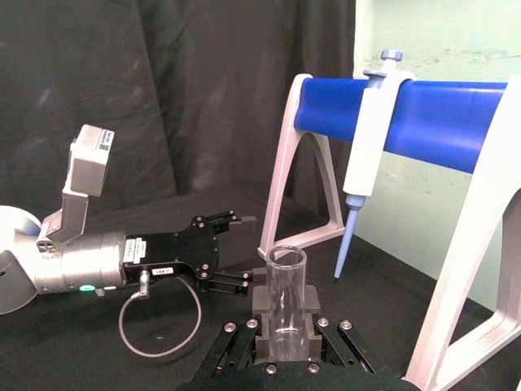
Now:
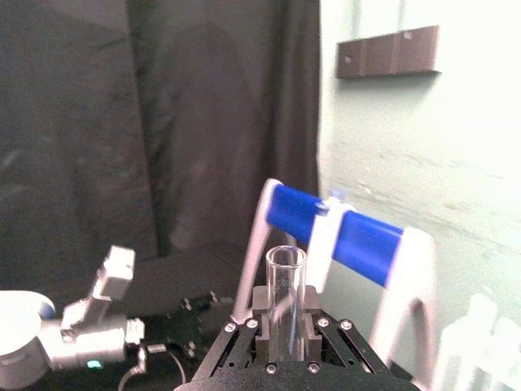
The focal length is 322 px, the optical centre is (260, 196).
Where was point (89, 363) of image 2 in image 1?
[82, 288]
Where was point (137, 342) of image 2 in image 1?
[137, 262]
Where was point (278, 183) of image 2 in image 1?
[308, 77]
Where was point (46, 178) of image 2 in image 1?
[43, 103]
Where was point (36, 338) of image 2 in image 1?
[9, 253]
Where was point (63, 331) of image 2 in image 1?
[40, 245]
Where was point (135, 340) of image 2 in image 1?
[134, 260]
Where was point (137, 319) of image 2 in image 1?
[139, 239]
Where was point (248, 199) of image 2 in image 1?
[274, 128]
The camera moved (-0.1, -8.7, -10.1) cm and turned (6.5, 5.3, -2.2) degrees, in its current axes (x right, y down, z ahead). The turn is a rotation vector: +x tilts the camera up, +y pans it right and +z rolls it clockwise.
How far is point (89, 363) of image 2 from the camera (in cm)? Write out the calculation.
In image 1: (82, 288)
Lens distortion: small
With the camera's turn undone = (82, 288) rotated by (-6.5, -5.3, 2.2) degrees = (28, 328)
Disparity in x = 28 - 89 = -61 px
Pixels from centre = 28 - 260 = -232 px
Depth = (focal length * move right - pixels from centre * move ahead) / disparity = (322 * (-0.1) - (-232) * (-10.1)) / (-61) = (-32.2 - 2343.2) / (-61) = -2375.4 / (-61) = 38.9 cm
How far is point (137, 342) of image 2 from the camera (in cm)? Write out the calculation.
In image 1: (137, 262)
Lens distortion: small
With the camera's turn undone = (137, 262) rotated by (-6.5, -5.3, 2.2) degrees = (94, 299)
Disparity in x = 94 - 137 = -43 px
Pixels from centre = 94 - 260 = -166 px
Depth = (focal length * move right - pixels from centre * move ahead) / disparity = (322 * (-0.1) - (-166) * (-10.1)) / (-43) = (-32.2 - 1676.6) / (-43) = -1708.8 / (-43) = 39.7 cm
